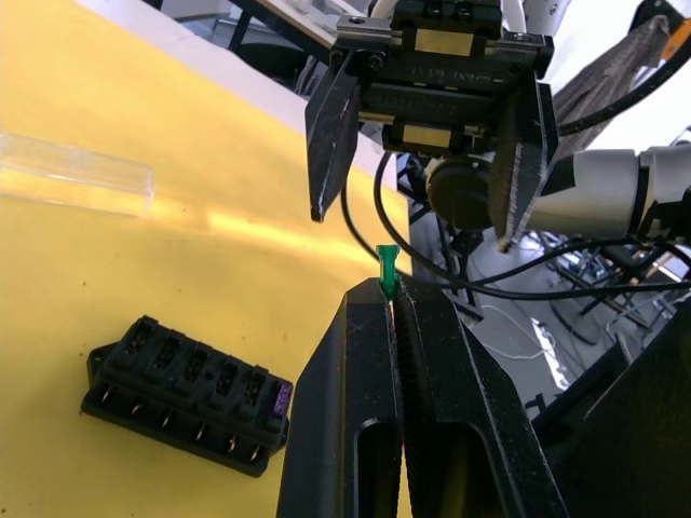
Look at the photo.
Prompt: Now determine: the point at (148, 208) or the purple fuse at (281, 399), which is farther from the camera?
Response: the point at (148, 208)

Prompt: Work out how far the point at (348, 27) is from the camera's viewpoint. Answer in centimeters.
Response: around 15.9 cm

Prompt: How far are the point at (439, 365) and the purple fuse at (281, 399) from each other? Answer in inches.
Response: around 6.5 in

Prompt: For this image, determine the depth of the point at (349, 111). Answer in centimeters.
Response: around 14.8 cm

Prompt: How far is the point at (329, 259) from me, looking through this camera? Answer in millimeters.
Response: around 385 mm

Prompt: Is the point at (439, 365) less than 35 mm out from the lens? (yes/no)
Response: no

